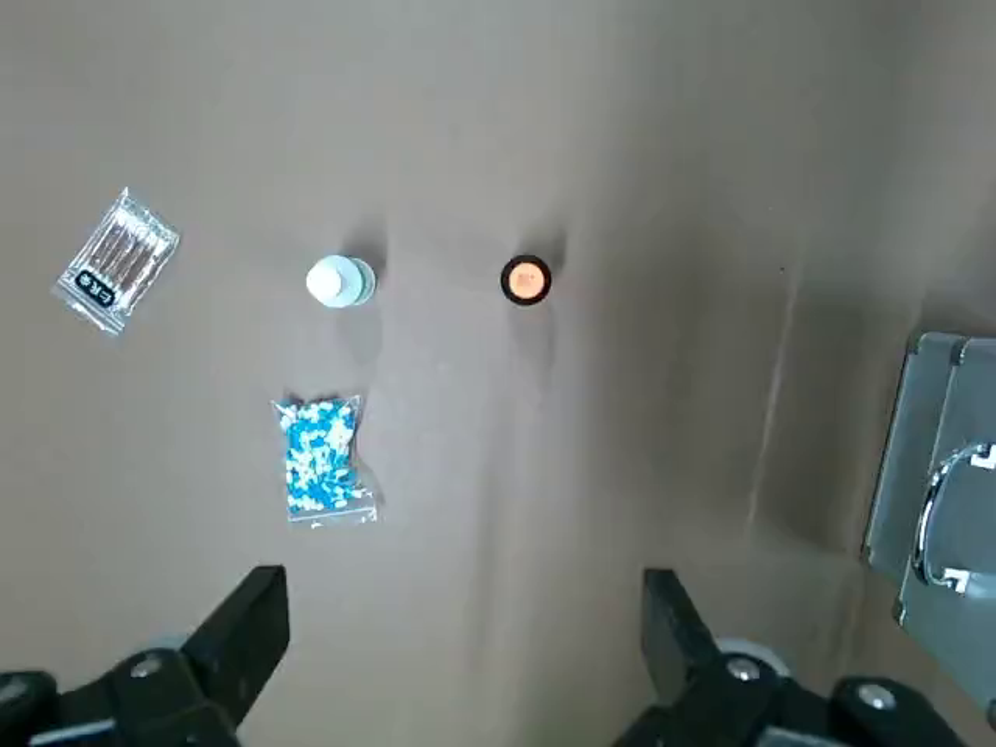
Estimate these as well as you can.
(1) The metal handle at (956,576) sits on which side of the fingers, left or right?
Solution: right
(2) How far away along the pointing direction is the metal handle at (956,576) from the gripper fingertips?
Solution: Looks like 271 millimeters.
